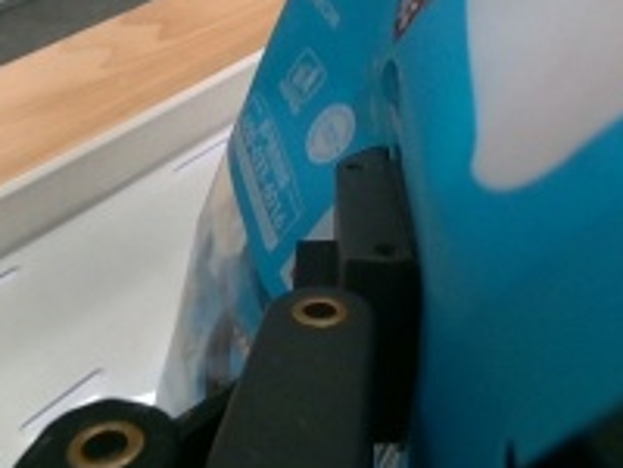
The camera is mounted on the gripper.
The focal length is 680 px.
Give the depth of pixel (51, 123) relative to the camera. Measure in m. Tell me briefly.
It's 0.342 m away.
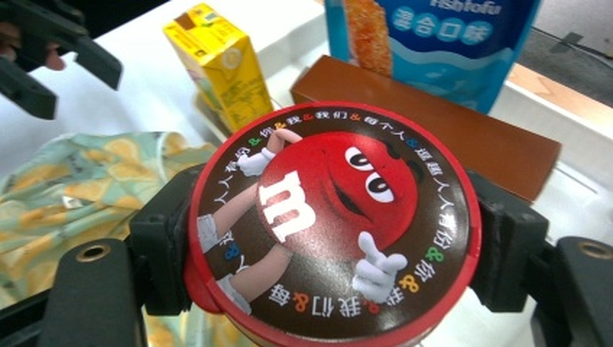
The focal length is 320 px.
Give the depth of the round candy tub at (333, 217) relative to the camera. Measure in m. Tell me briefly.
It's 0.071 m away.
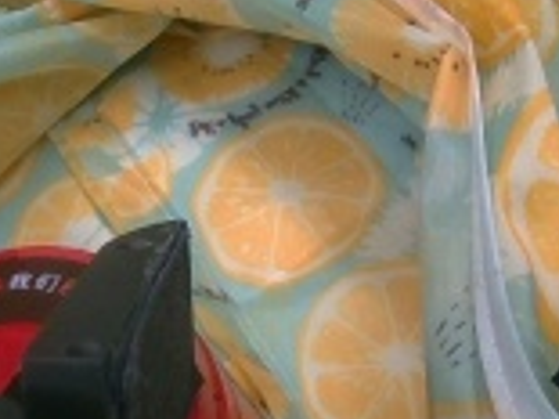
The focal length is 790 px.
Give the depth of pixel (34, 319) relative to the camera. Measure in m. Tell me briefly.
It's 0.117 m away.
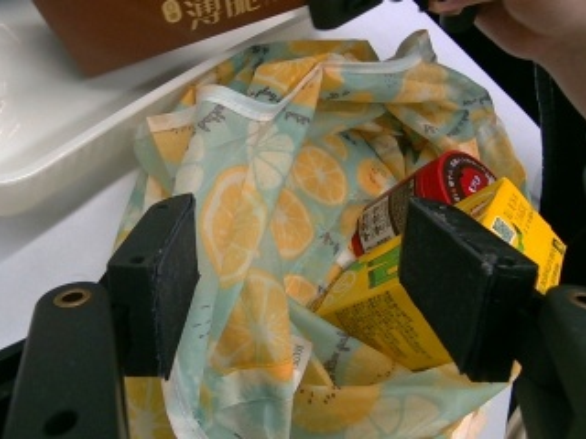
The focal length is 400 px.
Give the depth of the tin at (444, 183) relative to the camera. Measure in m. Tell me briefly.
It's 0.215 m away.
